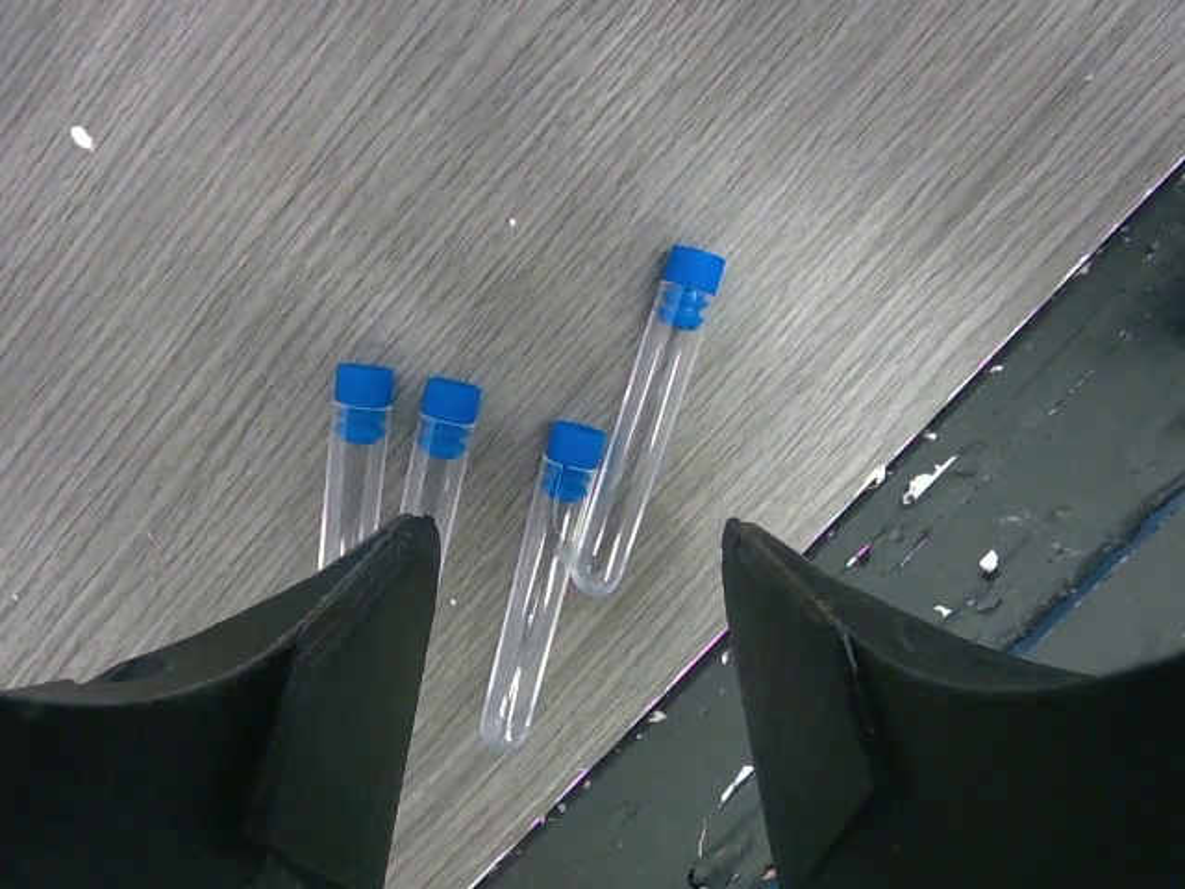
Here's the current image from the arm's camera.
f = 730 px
The tube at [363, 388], as compared with the bottle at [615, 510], is found further to the left in the image.
Measured against the tube, the blue cap at [697, 269] falls to the right in the image.
Toward the blue cap at [697, 269], the bottle must move in the image in this vertical direction: up.
